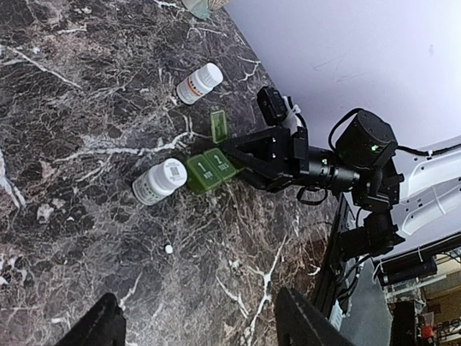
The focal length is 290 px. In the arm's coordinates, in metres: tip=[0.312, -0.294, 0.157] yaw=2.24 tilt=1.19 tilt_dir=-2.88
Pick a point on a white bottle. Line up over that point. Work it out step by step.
White bottle: at (206, 78)
Spot straight below the gripper: (61, 308)
Offset right in the picture ≈ 0.105 m
Offset up in the picture ≈ 0.268 m
Picture right, in the arm's axes = (cos(yaw), sin(yaw)) = (cos(2.24), sin(2.24)) = (-0.620, 0.784)
Picture up, in the arm's axes = (-sin(yaw), cos(yaw)) = (-0.784, -0.620)
Move = offset right × picture right + offset up × picture up = 0.105 × (-0.620, 0.784) + 0.268 × (-0.784, -0.620) = (-0.275, -0.084) m
New position = tip + move = (0.312, -0.294) + (-0.275, -0.084) = (0.037, -0.378) m
Distance to move = √((-0.275)² + (-0.084)²) = 0.288 m
Lined up before moving (within 0.02 m)? 0.288 ≥ 0.02, so no
